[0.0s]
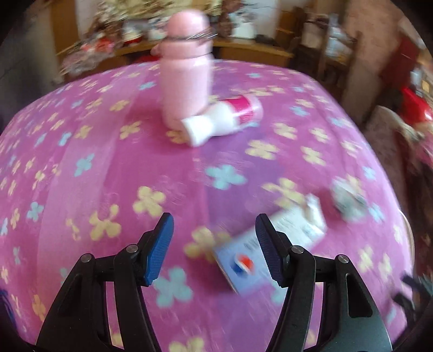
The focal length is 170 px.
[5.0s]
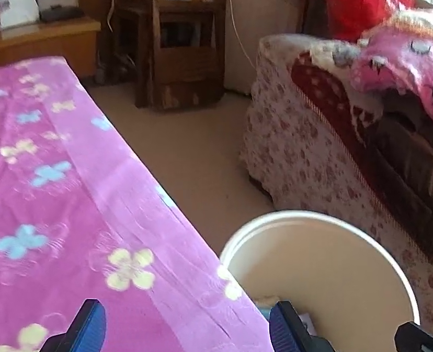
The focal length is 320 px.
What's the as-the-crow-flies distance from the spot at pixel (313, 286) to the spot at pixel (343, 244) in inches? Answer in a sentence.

The distance of the spot at pixel (313, 286) from the spot at pixel (343, 244) is about 3.9 inches.

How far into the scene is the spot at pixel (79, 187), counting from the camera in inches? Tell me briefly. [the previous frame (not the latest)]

The depth of the spot at pixel (79, 187) is 6.6 inches.

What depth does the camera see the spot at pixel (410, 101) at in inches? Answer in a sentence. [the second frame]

In camera coordinates, the spot at pixel (410, 101) has a depth of 20.1 inches.

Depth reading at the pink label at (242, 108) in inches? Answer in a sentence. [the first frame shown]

The camera sees the pink label at (242, 108) at a depth of 8.1 inches.

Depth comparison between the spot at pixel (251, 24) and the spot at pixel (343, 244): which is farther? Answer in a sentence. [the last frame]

Comparing how far the spot at pixel (251, 24) and the spot at pixel (343, 244) are from the camera, the farther is the spot at pixel (251, 24).

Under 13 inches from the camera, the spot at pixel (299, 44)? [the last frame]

no

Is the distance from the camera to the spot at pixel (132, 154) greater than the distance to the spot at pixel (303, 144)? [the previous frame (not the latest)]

no

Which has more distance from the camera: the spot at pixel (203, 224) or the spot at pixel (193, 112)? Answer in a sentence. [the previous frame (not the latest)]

Comparing how far the spot at pixel (193, 112) and the spot at pixel (203, 224) are from the camera, the farther is the spot at pixel (193, 112).

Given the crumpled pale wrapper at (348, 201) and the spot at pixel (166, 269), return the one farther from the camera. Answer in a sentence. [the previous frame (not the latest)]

Given the crumpled pale wrapper at (348, 201) and the spot at pixel (166, 269), the farther one from the lens is the crumpled pale wrapper at (348, 201).

